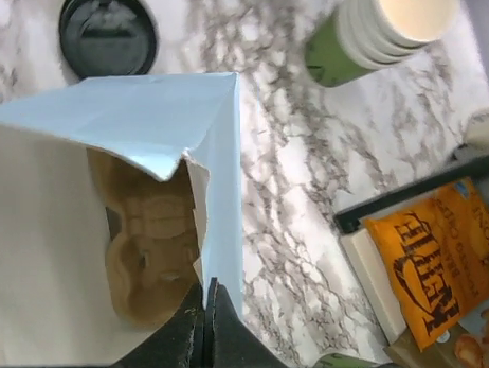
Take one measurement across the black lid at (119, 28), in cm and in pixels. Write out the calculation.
Physical size ~ 8.8 cm
Edges: (59, 32), (154, 26)
Size in the image = sqrt((154 - 59)**2 + (32 - 26)**2) = 95 px
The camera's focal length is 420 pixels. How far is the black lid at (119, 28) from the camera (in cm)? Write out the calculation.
Distance = focal length * physical size / size in the image = 420 * 8.8 / 95 = 38.9 cm
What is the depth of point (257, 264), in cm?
47.7
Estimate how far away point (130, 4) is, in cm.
39.5
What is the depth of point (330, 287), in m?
0.509
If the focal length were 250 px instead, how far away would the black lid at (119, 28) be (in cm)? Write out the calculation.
Distance = focal length * physical size / size in the image = 250 * 8.8 / 95 = 23.2 cm
